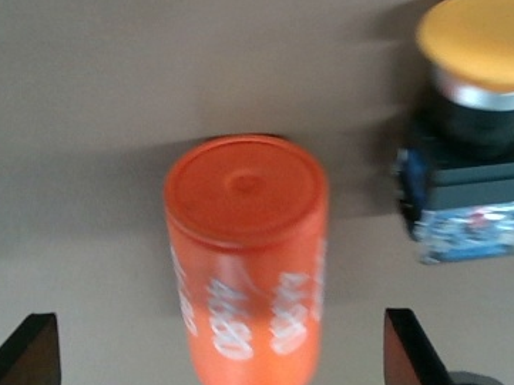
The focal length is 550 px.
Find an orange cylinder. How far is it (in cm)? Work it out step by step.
Pixel: (247, 194)
Edges: (175, 272), (323, 272)
Size in pixels = 323 - 175 = 148 px
Physical size ≈ 4.3 cm
Distance = focal length · physical size / size in pixels = 550 · 4.3 / 148 = 16.0 cm
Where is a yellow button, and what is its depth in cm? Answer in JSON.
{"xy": [500, 40], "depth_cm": 13.5}
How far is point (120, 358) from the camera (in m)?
0.234
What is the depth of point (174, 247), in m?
0.159
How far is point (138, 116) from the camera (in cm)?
16.7
